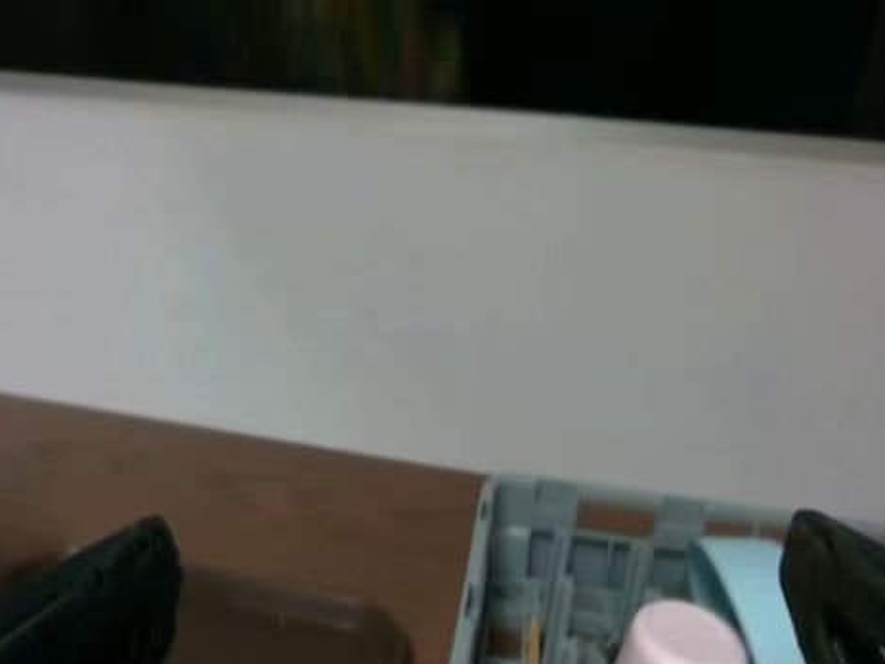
Q: From the wrist camera view, how far is the pink cup at [685, 649] from the fingertips?
A: I'd put it at 0.263 m.
